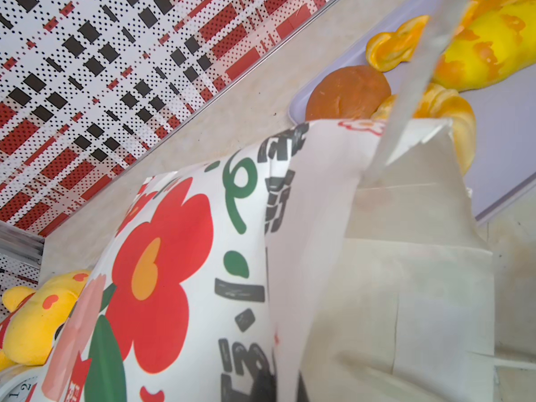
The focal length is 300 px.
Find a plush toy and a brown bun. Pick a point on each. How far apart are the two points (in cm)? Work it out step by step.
Plush toy: at (18, 341), depth ≈ 30.7 cm
Brown bun: at (350, 92), depth ≈ 30.3 cm
Offset in the image plane ≈ 41.1 cm
Depth offset = 30.7 − 30.3 = 0.4 cm
Distance = √(offset in the image plane² + depth offset²) = √(41.1² + 0.4²) = 41.1 cm
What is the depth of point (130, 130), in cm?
55.2
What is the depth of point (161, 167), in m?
0.500
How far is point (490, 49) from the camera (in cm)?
26.7
